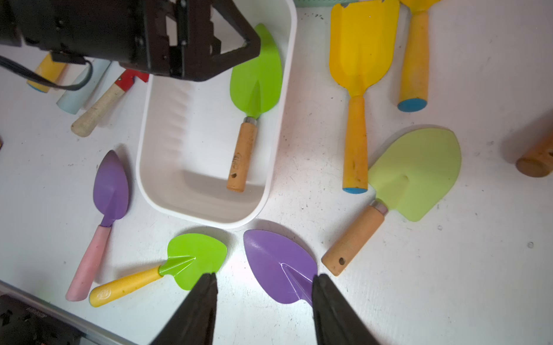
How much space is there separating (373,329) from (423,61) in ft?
0.925

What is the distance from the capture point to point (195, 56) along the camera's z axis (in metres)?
0.140

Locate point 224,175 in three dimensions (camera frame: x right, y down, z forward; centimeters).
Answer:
(-7.4, 0.4, 27.5)

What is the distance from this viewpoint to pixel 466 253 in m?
0.221

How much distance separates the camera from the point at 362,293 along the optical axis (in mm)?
238

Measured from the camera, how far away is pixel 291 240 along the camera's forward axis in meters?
0.250

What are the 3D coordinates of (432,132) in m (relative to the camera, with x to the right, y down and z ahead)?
(0.173, -0.042, 0.229)

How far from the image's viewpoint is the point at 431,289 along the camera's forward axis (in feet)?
0.740

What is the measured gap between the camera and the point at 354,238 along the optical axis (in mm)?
220

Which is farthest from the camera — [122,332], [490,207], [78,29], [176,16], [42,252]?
[42,252]

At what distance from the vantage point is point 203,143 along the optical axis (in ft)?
0.933

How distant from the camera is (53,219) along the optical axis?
331mm

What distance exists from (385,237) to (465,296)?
9.3 cm

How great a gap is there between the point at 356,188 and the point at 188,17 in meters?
0.202

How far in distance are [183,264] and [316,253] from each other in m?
0.186

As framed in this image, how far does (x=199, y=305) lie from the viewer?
7.6 cm

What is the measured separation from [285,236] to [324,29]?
9.98 inches

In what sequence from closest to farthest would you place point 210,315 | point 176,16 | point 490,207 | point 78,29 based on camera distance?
1. point 210,315
2. point 78,29
3. point 176,16
4. point 490,207

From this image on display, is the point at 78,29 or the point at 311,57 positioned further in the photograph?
the point at 311,57

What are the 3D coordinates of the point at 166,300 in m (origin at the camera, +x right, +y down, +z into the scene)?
(-0.162, 0.176, 0.284)

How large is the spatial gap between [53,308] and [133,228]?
0.207 metres

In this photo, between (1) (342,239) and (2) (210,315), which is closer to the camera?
(2) (210,315)

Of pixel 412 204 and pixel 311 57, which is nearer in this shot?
pixel 412 204
